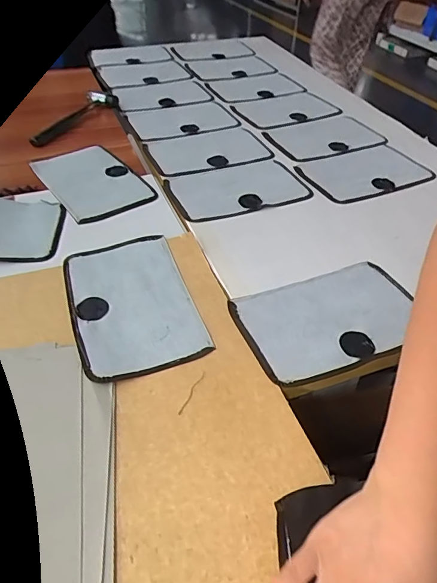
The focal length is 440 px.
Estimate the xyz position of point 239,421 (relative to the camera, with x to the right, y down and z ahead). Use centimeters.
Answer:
(2.0, 12.5, 42.8)

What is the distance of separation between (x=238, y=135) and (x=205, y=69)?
403mm

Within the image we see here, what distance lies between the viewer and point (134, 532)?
14.11 inches

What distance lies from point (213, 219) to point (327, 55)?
1.758 metres

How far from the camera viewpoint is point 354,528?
0.284 meters

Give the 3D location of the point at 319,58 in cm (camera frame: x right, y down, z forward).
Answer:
(46.2, -106.5, 203.6)

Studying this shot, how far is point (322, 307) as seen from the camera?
537mm

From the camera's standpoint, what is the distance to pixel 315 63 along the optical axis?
2027 mm

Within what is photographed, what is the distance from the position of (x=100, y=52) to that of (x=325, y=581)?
1.382 meters

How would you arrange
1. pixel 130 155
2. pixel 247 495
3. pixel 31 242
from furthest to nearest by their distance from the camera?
pixel 130 155, pixel 31 242, pixel 247 495

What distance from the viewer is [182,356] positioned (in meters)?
0.481

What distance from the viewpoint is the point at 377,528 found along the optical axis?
27.6 cm

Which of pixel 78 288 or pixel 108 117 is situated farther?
pixel 108 117

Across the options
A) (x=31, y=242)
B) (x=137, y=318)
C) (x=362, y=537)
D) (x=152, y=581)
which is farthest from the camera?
(x=31, y=242)

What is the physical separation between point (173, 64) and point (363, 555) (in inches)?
46.81

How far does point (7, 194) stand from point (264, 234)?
1.363 feet

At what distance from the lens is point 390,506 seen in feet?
0.907

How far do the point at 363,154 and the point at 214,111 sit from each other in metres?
0.363

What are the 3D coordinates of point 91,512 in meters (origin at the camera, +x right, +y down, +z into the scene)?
(-0.102, 0.178, 0.359)

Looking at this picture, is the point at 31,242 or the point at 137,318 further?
the point at 31,242

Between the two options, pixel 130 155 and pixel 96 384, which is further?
pixel 130 155

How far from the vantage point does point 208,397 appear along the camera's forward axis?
446 mm

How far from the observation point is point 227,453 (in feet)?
1.324
